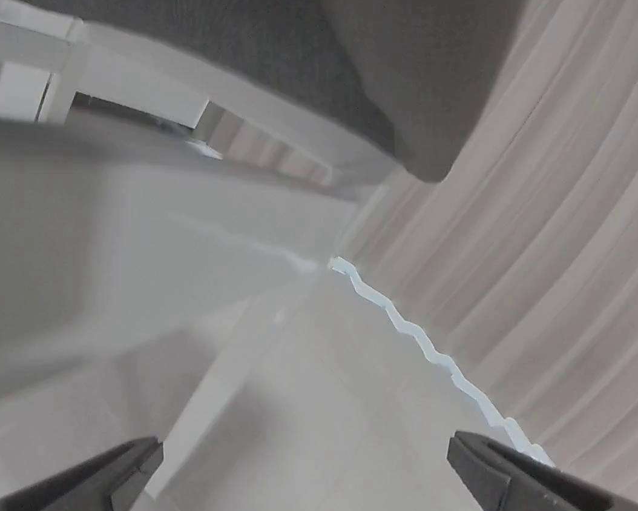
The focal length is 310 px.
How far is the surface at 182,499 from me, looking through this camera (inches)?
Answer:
12 in.
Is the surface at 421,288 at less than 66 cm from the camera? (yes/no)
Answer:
No.
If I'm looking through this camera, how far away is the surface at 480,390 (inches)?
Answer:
46 in.
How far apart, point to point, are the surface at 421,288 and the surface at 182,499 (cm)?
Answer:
119 cm.
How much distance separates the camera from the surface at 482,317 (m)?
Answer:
1.19 m.
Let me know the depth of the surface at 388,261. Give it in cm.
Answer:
136 cm.
